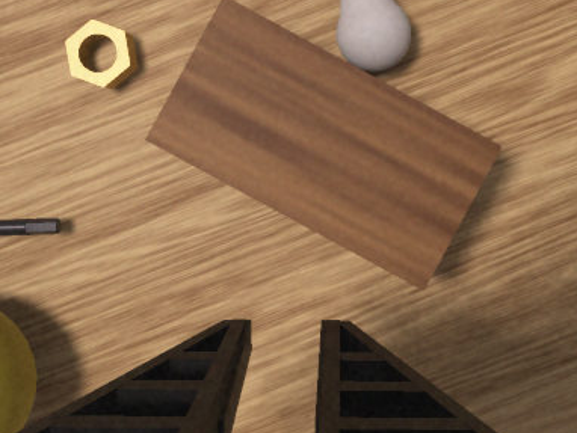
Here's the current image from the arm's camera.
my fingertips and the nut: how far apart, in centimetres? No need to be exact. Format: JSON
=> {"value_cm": 14}
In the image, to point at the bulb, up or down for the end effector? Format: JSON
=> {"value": "up"}
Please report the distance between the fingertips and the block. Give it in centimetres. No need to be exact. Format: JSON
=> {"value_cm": 8}
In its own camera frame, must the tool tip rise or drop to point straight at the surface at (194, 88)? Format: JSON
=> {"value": "up"}
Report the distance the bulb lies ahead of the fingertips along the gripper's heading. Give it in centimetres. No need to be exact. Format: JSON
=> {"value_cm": 10}
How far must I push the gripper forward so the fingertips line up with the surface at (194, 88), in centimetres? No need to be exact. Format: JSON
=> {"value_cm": 8}
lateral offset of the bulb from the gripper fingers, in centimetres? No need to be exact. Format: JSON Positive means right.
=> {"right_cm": 2}
